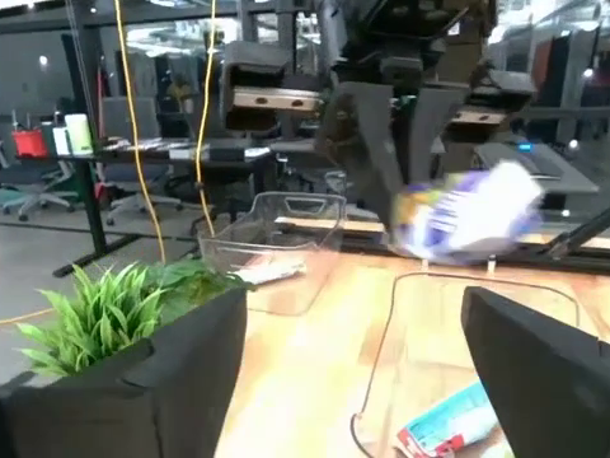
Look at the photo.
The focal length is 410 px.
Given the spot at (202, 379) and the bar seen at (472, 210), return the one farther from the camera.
It would be the bar seen at (472, 210).
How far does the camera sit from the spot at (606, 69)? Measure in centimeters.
About 307cm from the camera.
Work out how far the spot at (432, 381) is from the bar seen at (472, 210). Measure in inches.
I'd say 15in.
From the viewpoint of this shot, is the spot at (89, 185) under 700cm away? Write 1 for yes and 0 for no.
1
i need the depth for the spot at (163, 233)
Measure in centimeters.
It's roughly 363cm from the lens.
